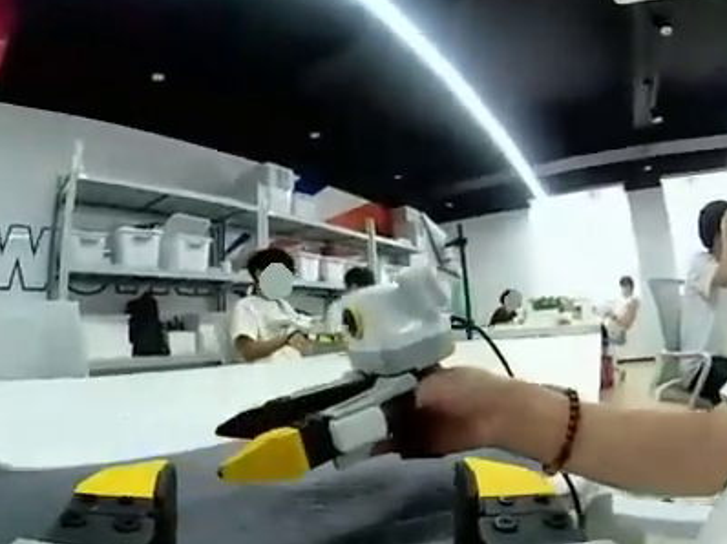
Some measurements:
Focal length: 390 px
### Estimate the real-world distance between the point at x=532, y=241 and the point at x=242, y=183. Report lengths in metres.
3.910

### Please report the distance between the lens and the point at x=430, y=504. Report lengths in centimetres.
24.6

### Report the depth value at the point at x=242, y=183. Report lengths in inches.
127.8

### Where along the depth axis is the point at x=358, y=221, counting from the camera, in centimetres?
462.0

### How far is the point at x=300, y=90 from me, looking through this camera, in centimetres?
277.7

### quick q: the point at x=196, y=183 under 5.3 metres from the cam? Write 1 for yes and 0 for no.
1

